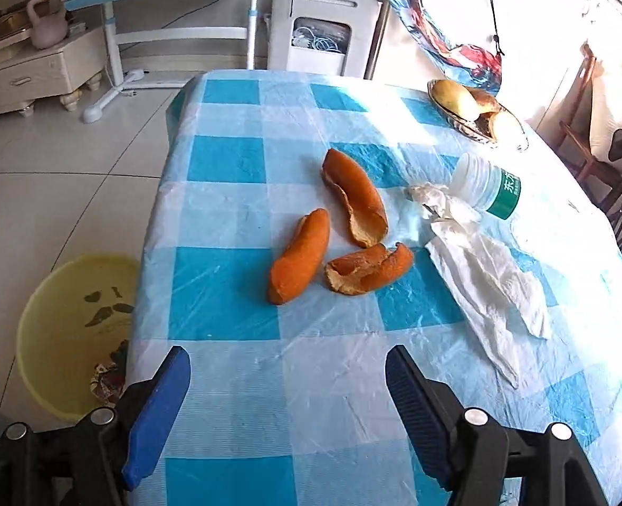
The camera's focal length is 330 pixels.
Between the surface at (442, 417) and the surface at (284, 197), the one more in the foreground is the surface at (442, 417).
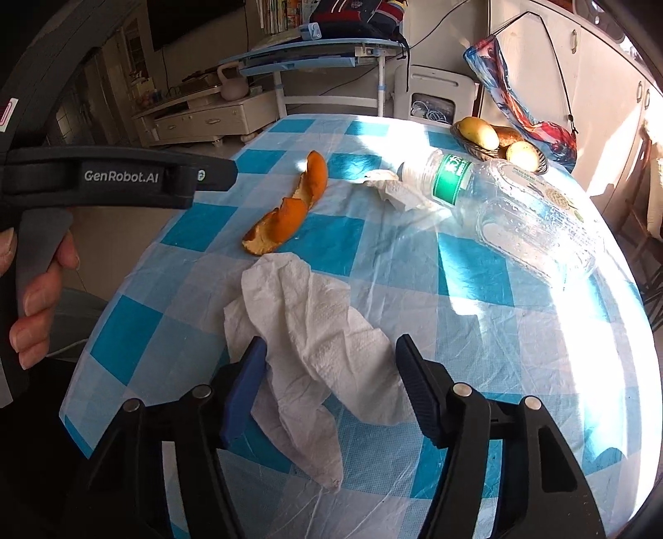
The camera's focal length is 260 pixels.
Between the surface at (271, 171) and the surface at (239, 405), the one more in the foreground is the surface at (239, 405).
